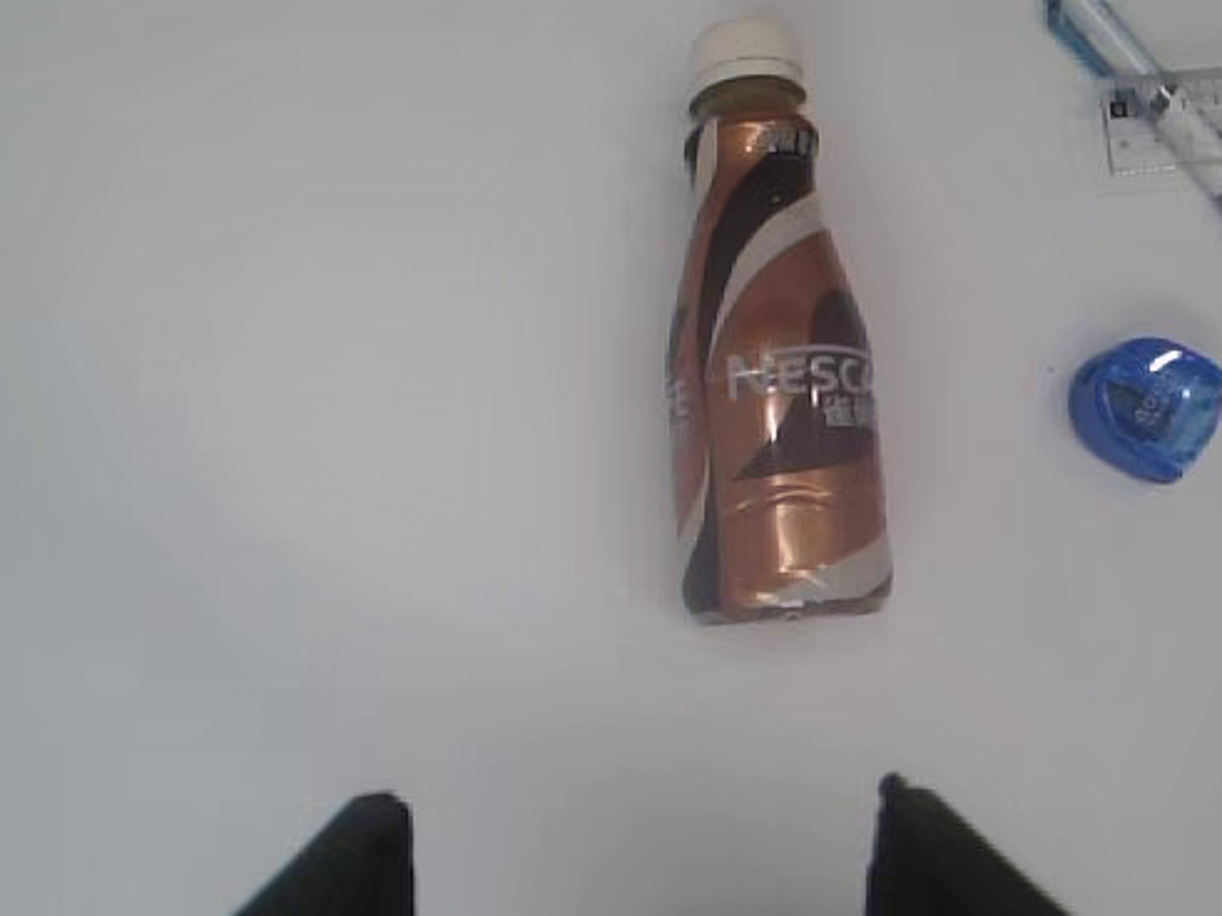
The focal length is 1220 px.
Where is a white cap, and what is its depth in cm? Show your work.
Pixel: (742, 48)
Edge pixels: (693, 60), (797, 47)
Size in the image = √((797 − 693)² + (60 − 47)²) = 105 px
Actual size ≈ 2.8 cm
Depth = focal length × actual size / size in the image = 1220 × 2.8 / 105 = 32.5 cm
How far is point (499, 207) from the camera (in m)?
0.372
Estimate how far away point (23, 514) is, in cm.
36.3
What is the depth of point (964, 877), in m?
0.098
